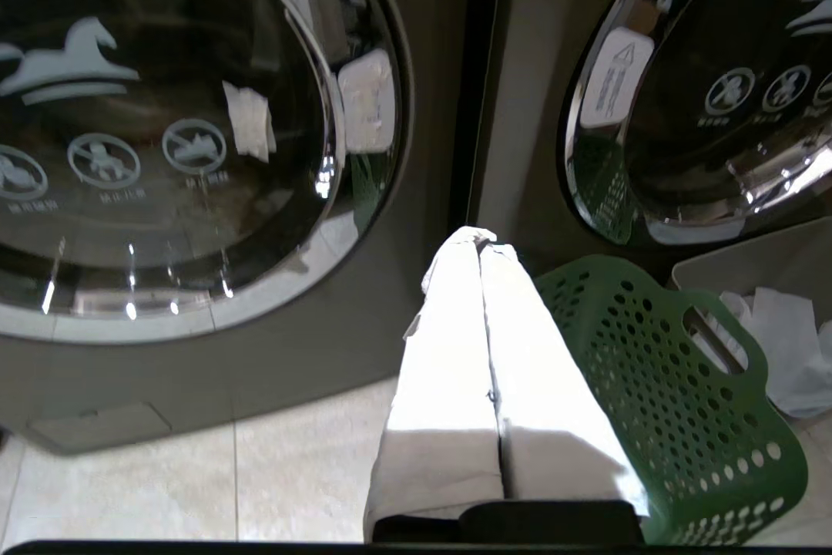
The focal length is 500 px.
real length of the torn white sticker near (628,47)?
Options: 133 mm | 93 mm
93 mm
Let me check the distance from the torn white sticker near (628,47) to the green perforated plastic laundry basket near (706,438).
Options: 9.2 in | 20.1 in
20.1 in
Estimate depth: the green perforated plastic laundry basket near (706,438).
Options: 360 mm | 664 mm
664 mm
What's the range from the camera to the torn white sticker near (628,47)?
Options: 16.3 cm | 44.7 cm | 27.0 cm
44.7 cm
